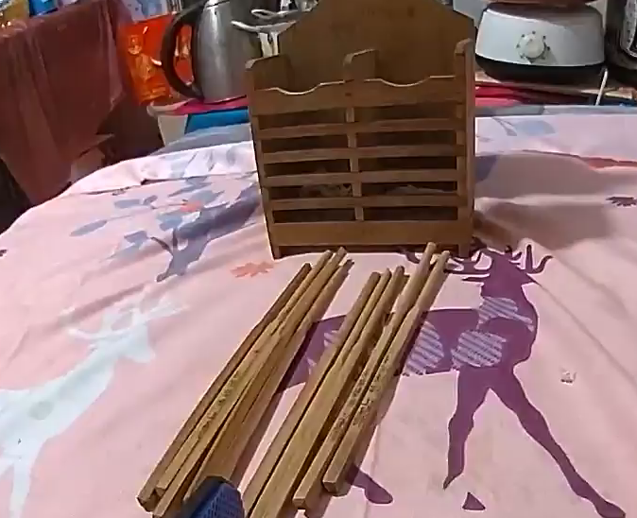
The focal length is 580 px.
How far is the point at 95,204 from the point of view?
63.6cm

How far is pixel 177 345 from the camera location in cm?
32.4

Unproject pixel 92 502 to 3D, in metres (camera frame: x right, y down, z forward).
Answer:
(-0.104, 0.098, 0.223)

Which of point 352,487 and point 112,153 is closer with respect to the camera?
point 352,487

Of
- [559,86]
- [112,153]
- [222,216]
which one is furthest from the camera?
[112,153]

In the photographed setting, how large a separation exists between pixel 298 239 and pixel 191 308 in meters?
0.092

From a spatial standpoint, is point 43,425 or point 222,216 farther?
point 222,216

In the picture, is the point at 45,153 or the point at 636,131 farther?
the point at 45,153

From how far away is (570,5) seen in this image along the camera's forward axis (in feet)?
2.666

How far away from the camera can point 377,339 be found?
11.75 inches

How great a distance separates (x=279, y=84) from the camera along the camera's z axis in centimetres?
40.9

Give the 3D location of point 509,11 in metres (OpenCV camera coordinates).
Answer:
(0.288, -0.413, 0.858)

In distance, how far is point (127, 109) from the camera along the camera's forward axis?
7.265 ft

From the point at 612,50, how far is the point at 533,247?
710 mm

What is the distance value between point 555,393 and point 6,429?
0.283 metres

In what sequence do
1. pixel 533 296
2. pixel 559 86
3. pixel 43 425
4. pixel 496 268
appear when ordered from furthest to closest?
1. pixel 559 86
2. pixel 496 268
3. pixel 533 296
4. pixel 43 425

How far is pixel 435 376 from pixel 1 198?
2482mm

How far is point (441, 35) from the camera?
1.233 ft

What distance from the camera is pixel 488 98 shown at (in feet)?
2.983

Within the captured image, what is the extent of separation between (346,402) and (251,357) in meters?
0.063

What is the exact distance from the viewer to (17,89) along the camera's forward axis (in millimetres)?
1632

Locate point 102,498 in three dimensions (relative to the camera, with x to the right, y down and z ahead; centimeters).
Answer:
(-9.9, 9.7, 22.4)

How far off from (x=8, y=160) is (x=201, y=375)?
5.532ft
